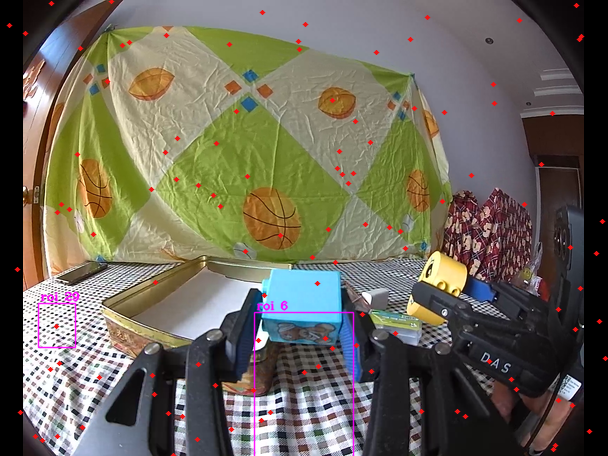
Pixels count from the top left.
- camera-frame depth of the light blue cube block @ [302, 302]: 10.0cm
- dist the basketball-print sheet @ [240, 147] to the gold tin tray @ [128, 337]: 47.3cm
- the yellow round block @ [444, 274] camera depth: 14.1cm
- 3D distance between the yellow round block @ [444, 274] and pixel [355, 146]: 55.4cm
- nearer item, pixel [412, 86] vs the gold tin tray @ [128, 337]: the gold tin tray @ [128, 337]
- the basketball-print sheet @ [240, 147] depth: 48.8cm
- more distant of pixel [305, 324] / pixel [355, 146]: pixel [355, 146]
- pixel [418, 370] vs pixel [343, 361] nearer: pixel [418, 370]
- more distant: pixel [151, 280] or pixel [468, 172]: pixel [468, 172]
